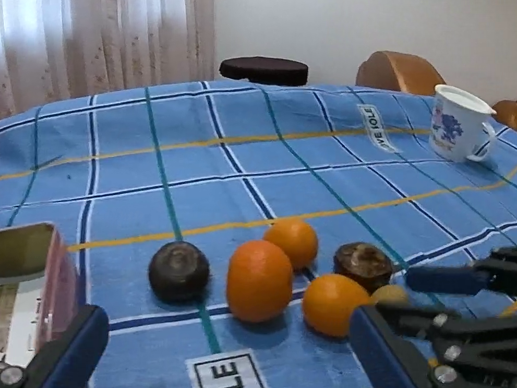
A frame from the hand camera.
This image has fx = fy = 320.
Query: Switching sharp focus from the dark round fruit seen at (179, 269) to the white mug seen at (458, 123), should the focus distance move farther or nearer?
Result: farther
Query: Once the image is turned upside down by a half-turn rotation, is the white mug seen at (458, 123) on the right or left of the dark round fruit seen at (179, 269)?
Result: left
Query: If the robot clears objects from right to left in the image, which does it pick first, the white mug seen at (458, 123) or the dark round fruit seen at (179, 269)?
Result: the white mug
Query: Suppose a sound pulse were emitted from the camera. Which would it hit sooner, the white mug seen at (458, 123) or the dark round fruit seen at (179, 269)?
Result: the dark round fruit
